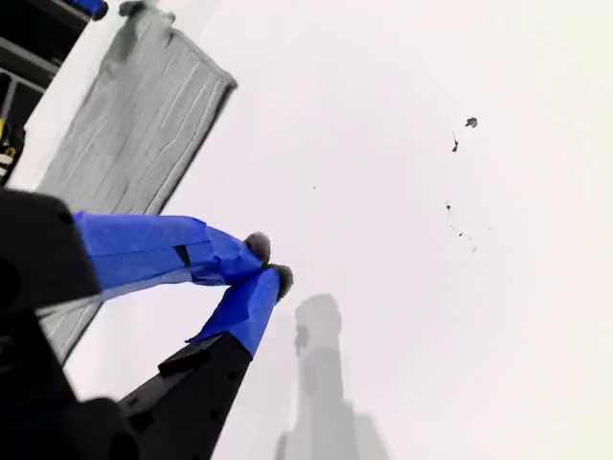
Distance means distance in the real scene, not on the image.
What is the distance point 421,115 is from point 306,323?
0.087 m

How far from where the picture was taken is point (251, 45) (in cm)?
25.6

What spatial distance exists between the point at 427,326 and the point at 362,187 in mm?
58

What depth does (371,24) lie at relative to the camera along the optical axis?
0.191m

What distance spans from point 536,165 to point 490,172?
13mm

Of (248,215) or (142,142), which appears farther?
(142,142)

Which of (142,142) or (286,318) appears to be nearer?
(286,318)

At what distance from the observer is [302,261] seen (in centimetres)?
17.1

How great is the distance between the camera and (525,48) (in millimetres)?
137

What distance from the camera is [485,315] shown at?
0.393 feet

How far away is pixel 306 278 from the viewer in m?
0.167

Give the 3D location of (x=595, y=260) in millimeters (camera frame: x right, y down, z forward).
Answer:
(70, 8, 107)

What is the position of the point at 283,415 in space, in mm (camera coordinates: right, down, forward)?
(-9, 66, 154)

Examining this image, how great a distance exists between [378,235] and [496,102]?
57 millimetres

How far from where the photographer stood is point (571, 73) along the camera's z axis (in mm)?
125

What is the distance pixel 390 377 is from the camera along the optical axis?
132 millimetres

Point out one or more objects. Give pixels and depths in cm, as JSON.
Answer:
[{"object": "towel", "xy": [125, 135], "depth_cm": 34.5}]

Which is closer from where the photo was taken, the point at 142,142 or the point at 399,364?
the point at 399,364
